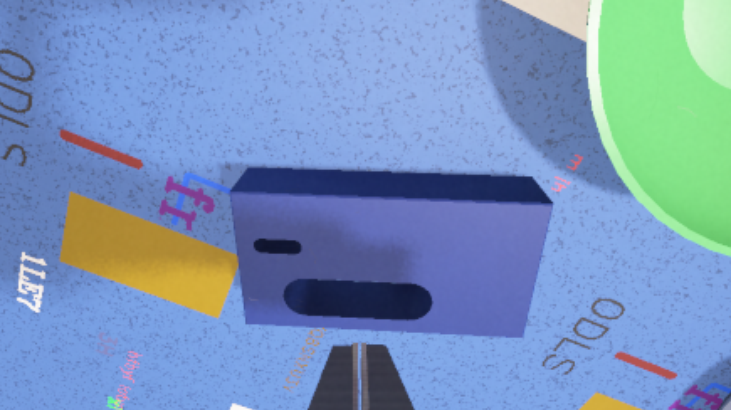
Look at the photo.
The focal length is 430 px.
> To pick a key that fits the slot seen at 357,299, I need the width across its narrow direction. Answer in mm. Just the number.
15
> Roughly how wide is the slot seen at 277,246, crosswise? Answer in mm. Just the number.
5
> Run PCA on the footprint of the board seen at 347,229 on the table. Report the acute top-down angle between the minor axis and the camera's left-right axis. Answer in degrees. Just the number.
87
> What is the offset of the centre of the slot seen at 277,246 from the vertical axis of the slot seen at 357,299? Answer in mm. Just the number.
30
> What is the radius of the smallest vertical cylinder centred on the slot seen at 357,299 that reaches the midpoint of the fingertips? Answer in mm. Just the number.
7
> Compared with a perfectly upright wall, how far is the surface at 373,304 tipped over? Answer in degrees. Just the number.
0
